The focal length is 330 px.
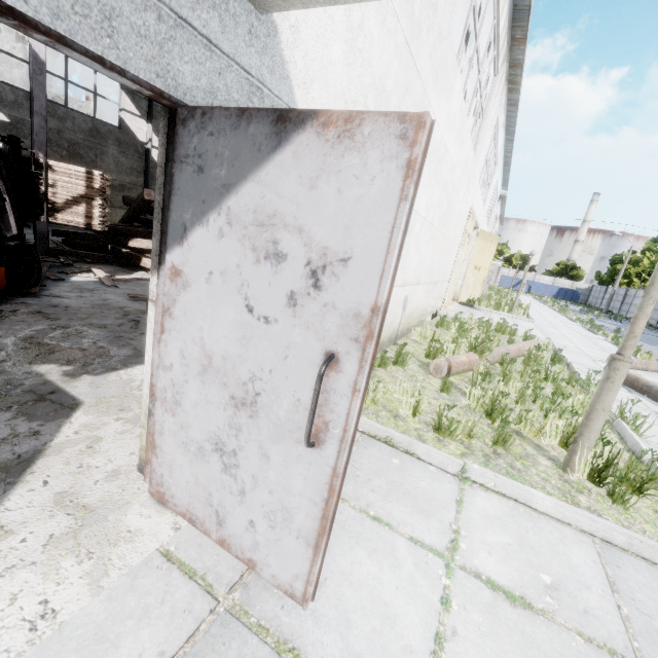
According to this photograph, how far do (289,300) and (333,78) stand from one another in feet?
6.96

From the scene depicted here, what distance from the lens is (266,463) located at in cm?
158

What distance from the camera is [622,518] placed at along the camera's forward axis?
9.61 feet

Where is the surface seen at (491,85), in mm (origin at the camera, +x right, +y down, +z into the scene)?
(4400, -6565, 8883)

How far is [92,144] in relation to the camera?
1495 cm

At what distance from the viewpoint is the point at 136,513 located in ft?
6.35

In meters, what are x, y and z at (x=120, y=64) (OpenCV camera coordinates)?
(-0.81, -1.03, 1.28)

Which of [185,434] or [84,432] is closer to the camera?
[185,434]

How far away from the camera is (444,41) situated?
4.42 meters

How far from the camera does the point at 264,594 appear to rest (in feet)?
5.65

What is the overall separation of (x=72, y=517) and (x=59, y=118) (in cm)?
1824

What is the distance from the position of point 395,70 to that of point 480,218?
14985mm

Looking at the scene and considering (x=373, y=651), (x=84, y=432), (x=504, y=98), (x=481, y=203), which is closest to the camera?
(x=373, y=651)

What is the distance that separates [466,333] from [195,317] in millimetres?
8385

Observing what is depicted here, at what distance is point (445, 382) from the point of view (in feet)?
16.1

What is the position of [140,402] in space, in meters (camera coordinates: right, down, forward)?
(-1.70, 0.66, 2.97)

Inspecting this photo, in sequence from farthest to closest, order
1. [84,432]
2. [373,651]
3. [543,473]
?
1. [543,473]
2. [84,432]
3. [373,651]

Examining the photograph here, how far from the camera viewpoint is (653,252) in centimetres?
4350

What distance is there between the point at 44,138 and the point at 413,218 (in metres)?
8.34

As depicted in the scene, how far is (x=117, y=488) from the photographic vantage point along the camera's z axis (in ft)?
6.71

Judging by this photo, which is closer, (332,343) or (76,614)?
(332,343)

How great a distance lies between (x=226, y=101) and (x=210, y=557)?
2.50m
